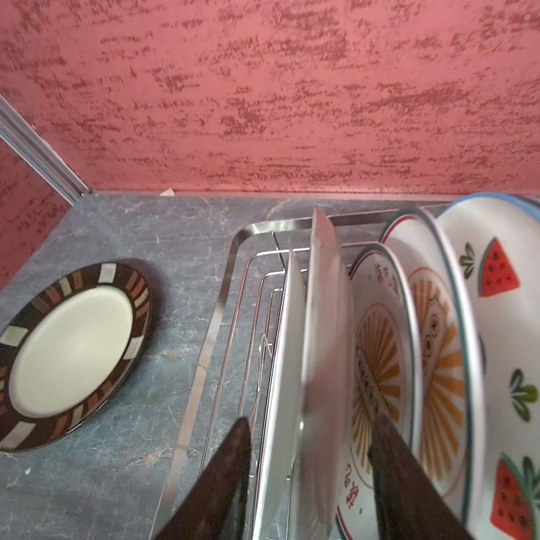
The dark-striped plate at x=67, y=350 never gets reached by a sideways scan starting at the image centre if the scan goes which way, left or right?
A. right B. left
A
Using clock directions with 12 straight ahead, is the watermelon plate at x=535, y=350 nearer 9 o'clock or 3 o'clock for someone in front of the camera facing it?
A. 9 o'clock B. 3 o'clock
A
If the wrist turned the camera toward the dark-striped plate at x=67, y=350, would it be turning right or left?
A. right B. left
B
